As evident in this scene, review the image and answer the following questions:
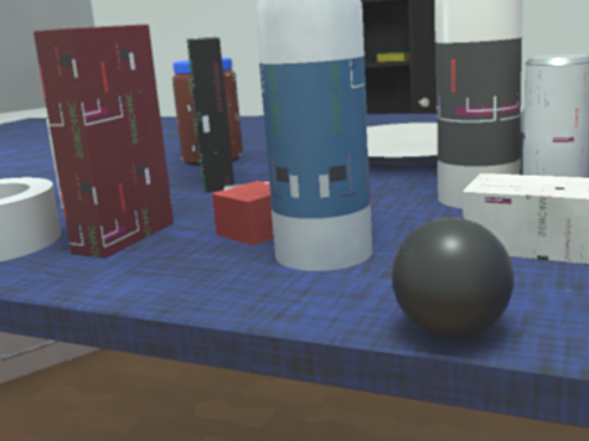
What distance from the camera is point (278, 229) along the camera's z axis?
0.492m

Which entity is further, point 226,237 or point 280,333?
point 226,237

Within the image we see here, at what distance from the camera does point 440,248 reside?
13.38 inches

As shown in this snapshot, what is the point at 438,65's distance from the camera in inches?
23.25

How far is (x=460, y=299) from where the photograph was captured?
1.096 feet

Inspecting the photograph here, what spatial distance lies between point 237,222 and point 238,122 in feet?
1.168

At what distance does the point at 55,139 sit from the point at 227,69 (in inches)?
14.50

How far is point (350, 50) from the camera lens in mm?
444

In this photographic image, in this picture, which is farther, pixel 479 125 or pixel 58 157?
pixel 479 125

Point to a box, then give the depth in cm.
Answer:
(211,113), 70.6 cm

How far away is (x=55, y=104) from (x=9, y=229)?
0.117 meters

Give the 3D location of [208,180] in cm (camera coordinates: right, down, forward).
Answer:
(-9.5, -4.5, 72.6)

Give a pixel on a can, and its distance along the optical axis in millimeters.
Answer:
[558,115], 525 millimeters

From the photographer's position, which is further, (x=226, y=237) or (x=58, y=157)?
(x=226, y=237)

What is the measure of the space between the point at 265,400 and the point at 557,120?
123.0 centimetres

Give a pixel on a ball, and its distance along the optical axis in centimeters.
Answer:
[453, 278], 33.4 centimeters

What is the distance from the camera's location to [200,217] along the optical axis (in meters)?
0.638

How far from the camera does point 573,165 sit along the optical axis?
0.536 m

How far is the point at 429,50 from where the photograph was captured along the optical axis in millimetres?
2170

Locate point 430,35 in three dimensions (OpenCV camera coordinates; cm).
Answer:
(45.5, -61.8, 216.0)
